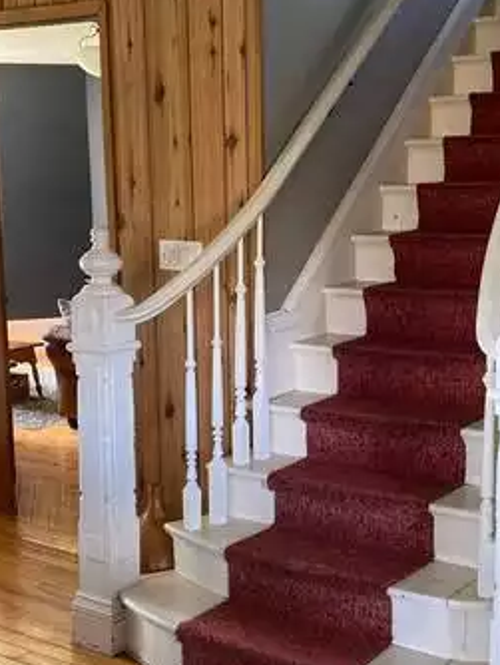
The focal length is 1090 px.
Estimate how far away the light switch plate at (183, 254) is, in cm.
379.3
